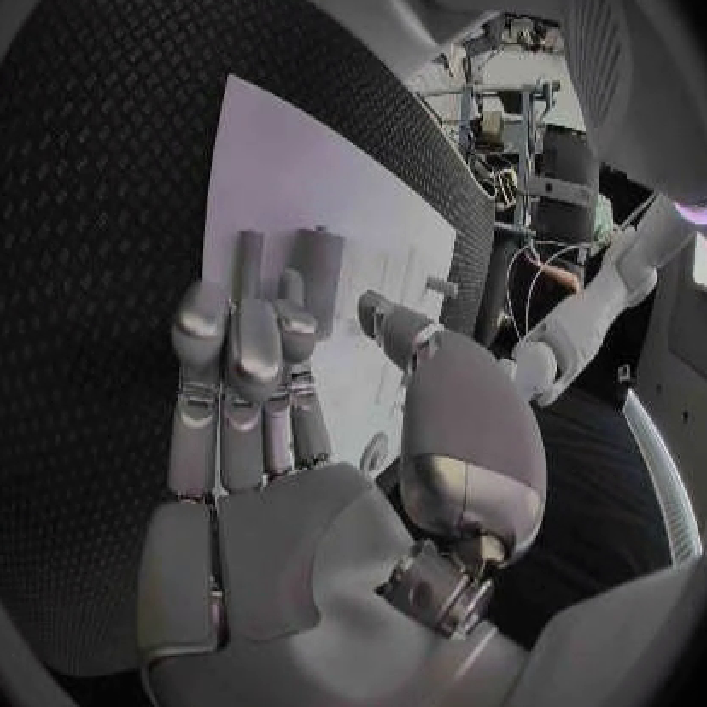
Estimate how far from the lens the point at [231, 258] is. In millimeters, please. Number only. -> 119
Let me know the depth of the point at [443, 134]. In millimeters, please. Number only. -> 252
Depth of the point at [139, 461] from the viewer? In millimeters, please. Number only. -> 108
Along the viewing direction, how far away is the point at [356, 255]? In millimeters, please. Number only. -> 192
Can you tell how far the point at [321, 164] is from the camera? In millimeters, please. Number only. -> 142
